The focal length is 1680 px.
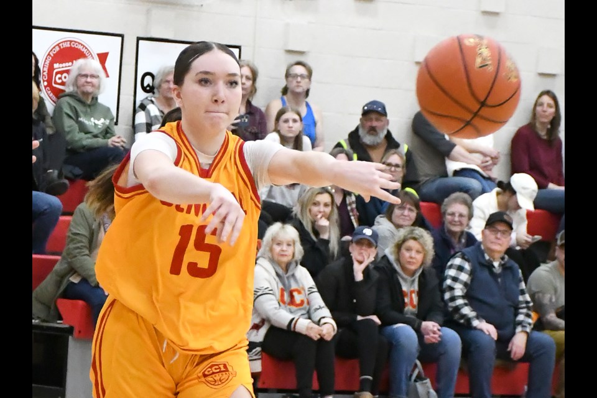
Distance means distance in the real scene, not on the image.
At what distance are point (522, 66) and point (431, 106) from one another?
875 centimetres

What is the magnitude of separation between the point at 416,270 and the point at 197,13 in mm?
4433

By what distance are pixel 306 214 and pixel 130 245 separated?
684 centimetres

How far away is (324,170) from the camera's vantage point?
5.27m

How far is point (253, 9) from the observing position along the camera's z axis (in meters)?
16.0

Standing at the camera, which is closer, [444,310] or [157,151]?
[157,151]

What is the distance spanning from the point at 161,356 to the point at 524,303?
24.9 feet

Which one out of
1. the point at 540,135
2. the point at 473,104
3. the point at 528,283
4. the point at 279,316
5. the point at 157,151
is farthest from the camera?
the point at 540,135

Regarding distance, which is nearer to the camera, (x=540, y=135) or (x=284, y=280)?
(x=284, y=280)

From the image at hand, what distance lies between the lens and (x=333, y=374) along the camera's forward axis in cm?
1123

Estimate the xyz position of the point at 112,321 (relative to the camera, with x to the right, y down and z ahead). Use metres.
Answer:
(-0.63, 0.41, 5.66)

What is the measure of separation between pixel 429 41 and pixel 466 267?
4894 mm

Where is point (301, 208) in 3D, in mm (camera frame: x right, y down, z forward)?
(21, 72, 12508)

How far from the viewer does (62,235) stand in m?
13.1

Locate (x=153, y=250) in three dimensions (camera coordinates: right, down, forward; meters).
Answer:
(-0.48, 0.17, 5.54)

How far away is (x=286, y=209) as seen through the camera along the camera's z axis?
12.8 m

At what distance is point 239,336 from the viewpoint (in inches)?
225

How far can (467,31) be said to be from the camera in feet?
57.0

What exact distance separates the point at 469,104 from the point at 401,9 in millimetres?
8188

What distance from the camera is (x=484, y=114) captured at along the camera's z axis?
29.3 feet

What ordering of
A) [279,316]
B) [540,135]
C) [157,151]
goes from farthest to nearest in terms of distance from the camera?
[540,135] > [279,316] > [157,151]

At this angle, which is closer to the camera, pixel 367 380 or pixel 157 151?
pixel 157 151

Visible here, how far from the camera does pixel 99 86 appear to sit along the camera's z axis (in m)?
13.7
